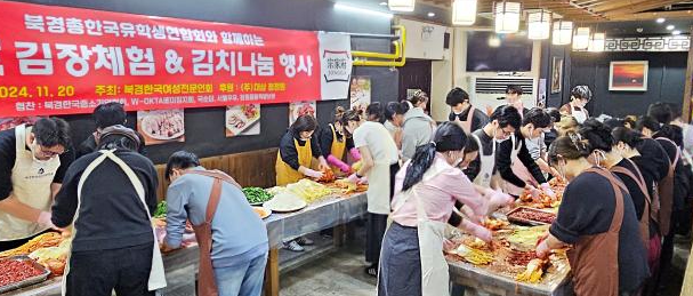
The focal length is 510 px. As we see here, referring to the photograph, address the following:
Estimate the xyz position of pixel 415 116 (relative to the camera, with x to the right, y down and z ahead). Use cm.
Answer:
(79, -37, 591)

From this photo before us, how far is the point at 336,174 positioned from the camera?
605 cm

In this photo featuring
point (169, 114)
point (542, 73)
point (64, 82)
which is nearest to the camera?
point (64, 82)

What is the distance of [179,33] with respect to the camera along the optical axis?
17.6 ft

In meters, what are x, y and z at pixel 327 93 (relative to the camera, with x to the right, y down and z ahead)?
(-0.28, -0.78, 7.26)

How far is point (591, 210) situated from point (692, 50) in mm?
11987

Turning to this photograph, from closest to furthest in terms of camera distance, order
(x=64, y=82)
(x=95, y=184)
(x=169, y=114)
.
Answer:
(x=95, y=184) < (x=64, y=82) < (x=169, y=114)

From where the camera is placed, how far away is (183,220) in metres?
3.03

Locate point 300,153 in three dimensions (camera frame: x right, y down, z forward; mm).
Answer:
(-514, 64, 5758)

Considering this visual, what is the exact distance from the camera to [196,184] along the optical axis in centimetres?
294

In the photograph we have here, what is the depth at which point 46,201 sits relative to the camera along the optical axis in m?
3.82

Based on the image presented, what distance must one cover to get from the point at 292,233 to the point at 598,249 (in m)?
2.42

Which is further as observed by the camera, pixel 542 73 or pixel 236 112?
pixel 542 73

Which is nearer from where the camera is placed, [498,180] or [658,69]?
[498,180]

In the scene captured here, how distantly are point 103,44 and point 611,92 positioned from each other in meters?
14.2

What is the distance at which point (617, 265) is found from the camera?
9.39 ft

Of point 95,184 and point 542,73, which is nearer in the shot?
point 95,184

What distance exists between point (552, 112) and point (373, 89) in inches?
114

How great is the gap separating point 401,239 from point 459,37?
9.33m

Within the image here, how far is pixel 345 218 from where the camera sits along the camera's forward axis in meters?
5.03

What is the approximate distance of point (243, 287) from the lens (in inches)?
130

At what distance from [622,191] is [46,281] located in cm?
331

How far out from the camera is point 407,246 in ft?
9.84
